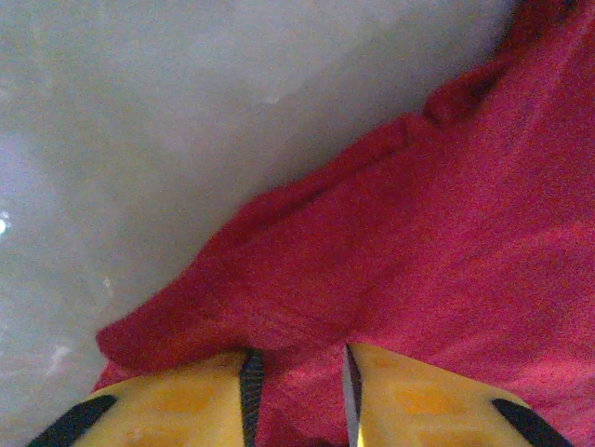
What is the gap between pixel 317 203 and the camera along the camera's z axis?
0.239 ft

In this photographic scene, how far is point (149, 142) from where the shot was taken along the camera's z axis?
0.06 metres

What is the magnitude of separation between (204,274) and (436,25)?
6.4 centimetres

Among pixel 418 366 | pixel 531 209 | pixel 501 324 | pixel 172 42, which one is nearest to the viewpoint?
pixel 172 42

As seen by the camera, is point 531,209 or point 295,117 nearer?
point 295,117

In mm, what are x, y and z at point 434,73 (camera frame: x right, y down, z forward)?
(27, -29, 71)

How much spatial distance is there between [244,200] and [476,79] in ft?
0.17

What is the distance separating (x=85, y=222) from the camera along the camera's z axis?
0.06m

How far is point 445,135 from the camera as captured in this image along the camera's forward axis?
0.07 m

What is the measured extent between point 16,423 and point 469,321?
4.87 inches

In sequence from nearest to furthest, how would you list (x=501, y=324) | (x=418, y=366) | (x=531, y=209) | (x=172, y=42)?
(x=172, y=42) < (x=418, y=366) < (x=531, y=209) < (x=501, y=324)

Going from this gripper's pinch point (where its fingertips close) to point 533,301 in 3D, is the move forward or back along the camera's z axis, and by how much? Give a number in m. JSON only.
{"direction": "forward", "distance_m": 0.024}

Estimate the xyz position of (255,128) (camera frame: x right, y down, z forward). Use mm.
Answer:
(-8, -17, 65)

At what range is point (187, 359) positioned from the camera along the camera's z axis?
3.07 inches

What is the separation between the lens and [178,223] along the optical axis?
2.77 inches

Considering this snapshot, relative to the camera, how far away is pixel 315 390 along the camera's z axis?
107 mm

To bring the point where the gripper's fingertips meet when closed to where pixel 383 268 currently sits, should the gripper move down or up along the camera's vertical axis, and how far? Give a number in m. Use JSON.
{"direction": "up", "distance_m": 0.019}

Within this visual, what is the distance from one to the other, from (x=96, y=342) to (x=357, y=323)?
6.1 centimetres

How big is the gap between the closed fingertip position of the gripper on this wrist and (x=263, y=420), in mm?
33

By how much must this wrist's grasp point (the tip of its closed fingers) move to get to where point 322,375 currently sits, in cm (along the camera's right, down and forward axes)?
(0.6, 1.3, 0.7)

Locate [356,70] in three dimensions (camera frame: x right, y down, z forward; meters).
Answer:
(0.011, -0.028, 0.066)

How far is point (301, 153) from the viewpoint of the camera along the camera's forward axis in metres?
0.07

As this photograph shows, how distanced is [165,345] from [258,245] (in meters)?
0.03

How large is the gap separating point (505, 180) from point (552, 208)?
23mm

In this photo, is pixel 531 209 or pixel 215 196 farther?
pixel 531 209

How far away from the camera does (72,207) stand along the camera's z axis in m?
0.06

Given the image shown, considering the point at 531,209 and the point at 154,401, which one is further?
the point at 531,209
